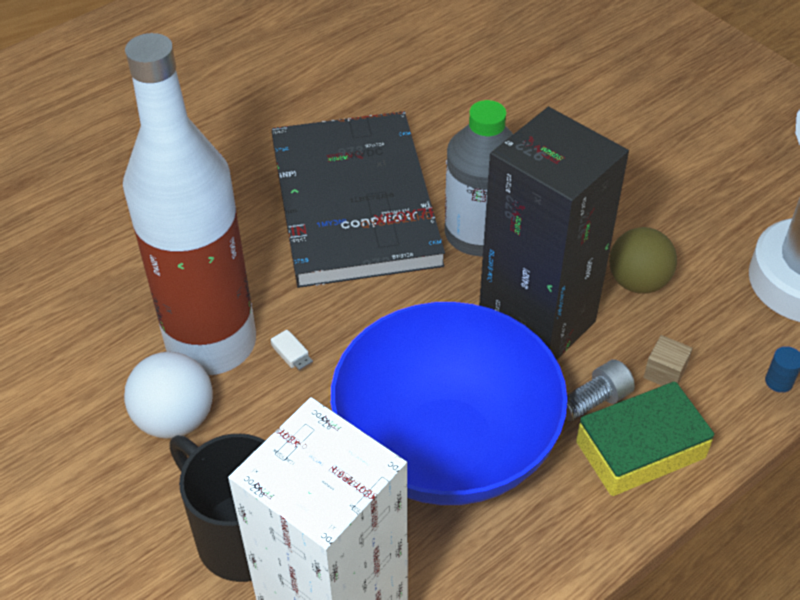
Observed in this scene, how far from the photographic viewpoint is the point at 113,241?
41.01 inches

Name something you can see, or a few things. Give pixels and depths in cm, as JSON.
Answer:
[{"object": "book", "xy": [355, 200], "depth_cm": 104.7}, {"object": "ball", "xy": [168, 395], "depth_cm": 85.8}]

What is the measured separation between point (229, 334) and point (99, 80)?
1.348 feet

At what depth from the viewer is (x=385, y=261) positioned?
999mm

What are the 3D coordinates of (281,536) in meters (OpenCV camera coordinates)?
(-0.065, 0.130, 0.634)

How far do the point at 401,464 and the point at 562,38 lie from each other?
0.72 metres

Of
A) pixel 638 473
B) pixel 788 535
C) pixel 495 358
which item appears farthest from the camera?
pixel 788 535

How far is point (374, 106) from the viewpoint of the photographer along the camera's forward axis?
45.63 inches

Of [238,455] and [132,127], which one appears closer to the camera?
[238,455]

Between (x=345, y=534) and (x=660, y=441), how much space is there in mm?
333

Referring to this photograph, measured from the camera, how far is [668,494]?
34.21 inches

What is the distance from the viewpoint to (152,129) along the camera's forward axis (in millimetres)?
772

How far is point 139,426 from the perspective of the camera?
87.5cm

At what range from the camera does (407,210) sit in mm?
1038

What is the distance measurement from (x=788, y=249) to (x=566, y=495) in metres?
0.29

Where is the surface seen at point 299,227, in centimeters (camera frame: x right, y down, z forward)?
(-8.9, -6.4, 102.6)

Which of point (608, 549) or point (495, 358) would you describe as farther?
point (495, 358)

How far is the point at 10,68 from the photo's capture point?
1202mm
